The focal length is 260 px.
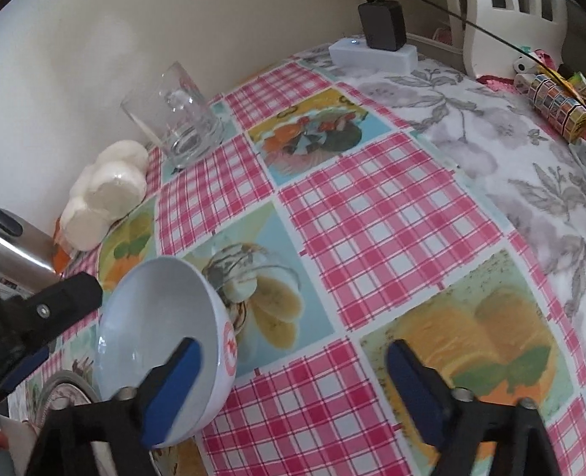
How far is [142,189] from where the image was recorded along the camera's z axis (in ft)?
0.926

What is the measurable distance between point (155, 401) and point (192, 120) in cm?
26.9

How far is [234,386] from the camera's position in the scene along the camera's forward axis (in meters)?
0.144

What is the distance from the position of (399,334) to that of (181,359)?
0.112 m

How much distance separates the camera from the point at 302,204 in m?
0.196

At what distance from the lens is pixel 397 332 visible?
0.424ft

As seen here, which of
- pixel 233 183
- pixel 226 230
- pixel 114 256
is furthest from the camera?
pixel 114 256

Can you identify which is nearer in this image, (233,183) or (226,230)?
(226,230)

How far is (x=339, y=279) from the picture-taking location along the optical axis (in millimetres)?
157

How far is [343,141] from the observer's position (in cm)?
21.5

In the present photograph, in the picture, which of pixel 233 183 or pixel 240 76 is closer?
pixel 233 183

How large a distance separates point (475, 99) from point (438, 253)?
0.667 ft

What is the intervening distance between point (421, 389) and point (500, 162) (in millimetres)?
193

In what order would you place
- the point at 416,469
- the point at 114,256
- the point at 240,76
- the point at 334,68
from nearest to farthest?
the point at 416,469 < the point at 114,256 < the point at 334,68 < the point at 240,76

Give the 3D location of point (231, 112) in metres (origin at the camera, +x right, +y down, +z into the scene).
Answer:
(-0.083, -0.176, 0.322)

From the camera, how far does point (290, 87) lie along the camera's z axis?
29.8 cm

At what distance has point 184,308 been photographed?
0.482ft

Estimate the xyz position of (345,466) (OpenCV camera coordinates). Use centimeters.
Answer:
(3.0, 12.4, 9.9)

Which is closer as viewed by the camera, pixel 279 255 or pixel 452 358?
pixel 452 358

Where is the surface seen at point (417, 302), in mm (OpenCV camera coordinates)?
(72, 35, 133)

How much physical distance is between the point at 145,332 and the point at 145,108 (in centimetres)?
21.8

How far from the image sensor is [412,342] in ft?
0.405
